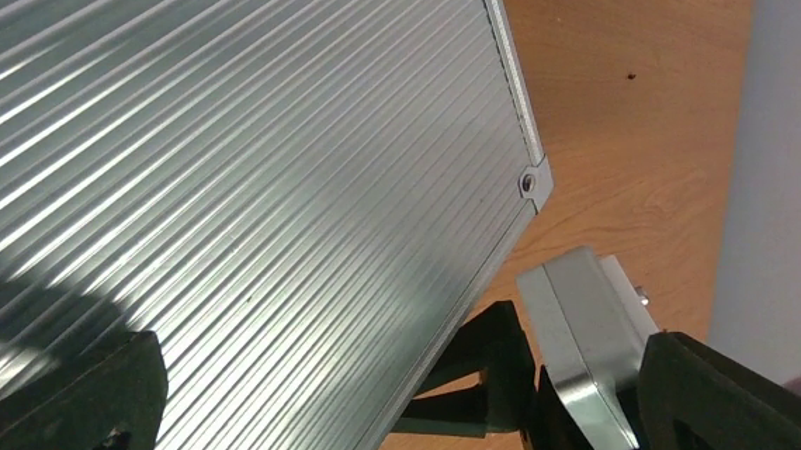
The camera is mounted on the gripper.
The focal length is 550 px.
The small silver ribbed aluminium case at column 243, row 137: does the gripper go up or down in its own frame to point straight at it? up
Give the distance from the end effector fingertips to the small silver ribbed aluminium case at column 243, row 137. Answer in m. 0.051 metres
